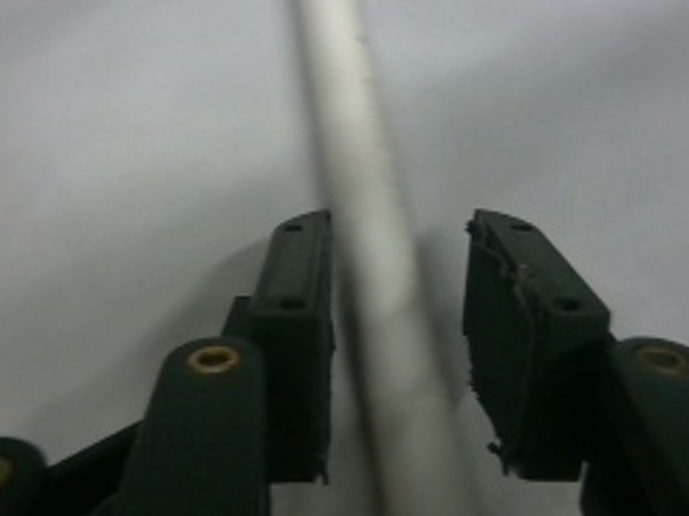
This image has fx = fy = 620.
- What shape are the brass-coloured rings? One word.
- round
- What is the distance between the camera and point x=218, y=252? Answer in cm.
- 11.4 centimeters.
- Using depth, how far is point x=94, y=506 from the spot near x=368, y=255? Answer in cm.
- 5.4 centimeters.
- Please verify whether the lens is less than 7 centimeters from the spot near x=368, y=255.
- No.
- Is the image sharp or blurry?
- somewhat blurry
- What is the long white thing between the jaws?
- a white rod
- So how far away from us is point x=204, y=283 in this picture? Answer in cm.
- 11.1 centimeters.
